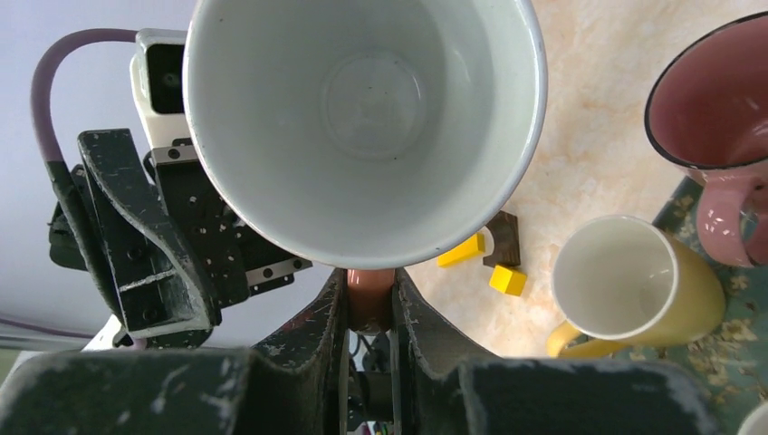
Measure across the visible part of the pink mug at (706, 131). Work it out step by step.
Actual size ≈ 12.4 cm
Edge pixels: (706, 34), (706, 252)
Size in the image = 252 − 34 = 218 px
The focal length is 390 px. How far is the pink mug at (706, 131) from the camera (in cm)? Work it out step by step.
Distance = focal length × actual size ÷ size in the image = 390 × 12.4 ÷ 218 = 22.2 cm
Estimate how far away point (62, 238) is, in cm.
24.9
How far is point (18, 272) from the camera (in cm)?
58.4
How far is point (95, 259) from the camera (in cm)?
18.5
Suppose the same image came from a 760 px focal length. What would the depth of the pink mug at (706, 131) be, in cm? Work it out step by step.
Distance = focal length × actual size ÷ size in the image = 760 × 12.4 ÷ 218 = 43.2 cm
